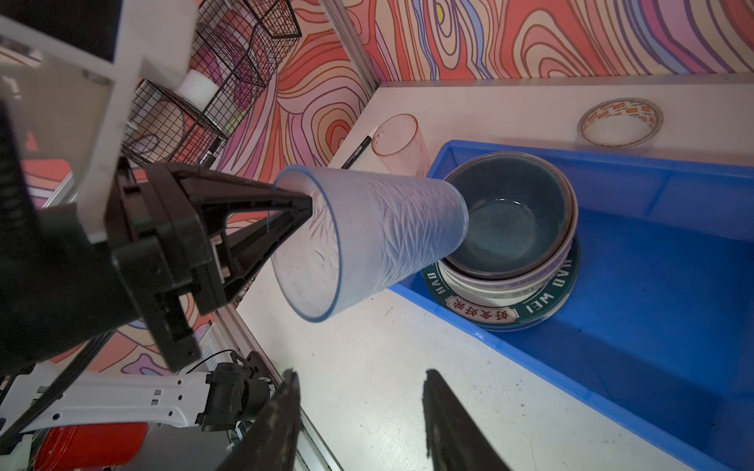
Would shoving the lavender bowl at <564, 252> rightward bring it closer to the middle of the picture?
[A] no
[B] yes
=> A
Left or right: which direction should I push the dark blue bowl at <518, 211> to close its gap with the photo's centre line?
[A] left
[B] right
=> A
